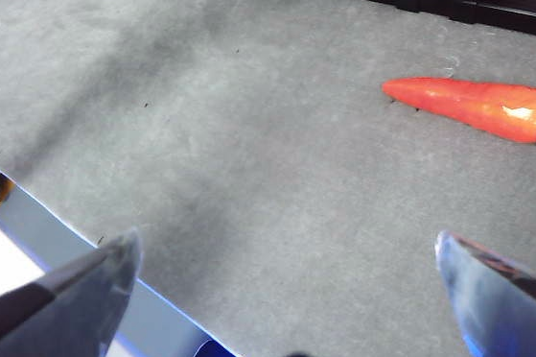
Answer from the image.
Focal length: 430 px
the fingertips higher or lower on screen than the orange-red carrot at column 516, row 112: lower
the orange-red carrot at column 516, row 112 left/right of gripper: right
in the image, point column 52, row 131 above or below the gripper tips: above
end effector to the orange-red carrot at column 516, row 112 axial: 195 millimeters
